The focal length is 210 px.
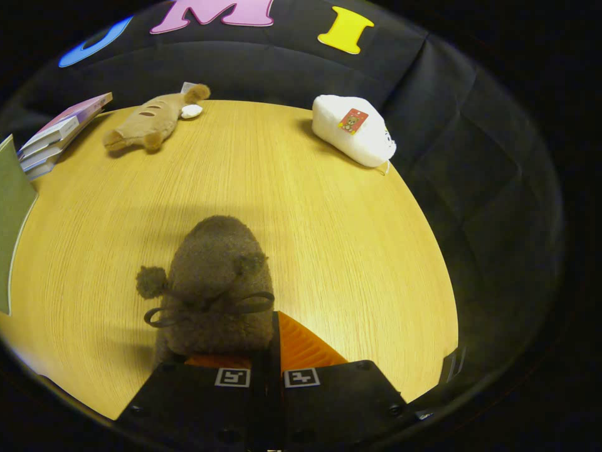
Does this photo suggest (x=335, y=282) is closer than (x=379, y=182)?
Yes

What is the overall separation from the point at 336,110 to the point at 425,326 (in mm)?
418

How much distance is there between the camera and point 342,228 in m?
0.272

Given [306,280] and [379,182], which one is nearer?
[306,280]

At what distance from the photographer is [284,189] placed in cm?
28.1

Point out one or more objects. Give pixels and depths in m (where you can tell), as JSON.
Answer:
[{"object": "wooden table", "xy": [339, 238], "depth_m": 0.260}, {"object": "fuzzy brown shoe", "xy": [217, 282]}]

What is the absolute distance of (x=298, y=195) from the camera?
0.926ft

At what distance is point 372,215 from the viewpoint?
0.307 meters

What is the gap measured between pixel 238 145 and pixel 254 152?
3.5cm

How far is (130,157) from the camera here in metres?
0.234

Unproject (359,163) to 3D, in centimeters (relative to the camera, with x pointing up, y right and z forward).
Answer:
(13.9, 11.8, 37.7)

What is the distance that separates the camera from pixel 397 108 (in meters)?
0.633

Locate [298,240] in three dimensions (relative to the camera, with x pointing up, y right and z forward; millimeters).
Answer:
(-20, -3, 240)

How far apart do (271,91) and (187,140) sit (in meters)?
0.395

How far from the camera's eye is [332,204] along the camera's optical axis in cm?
29.1

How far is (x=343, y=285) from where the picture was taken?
22.3cm

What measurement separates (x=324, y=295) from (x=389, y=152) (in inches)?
11.83

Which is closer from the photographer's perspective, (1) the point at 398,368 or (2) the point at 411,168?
(1) the point at 398,368
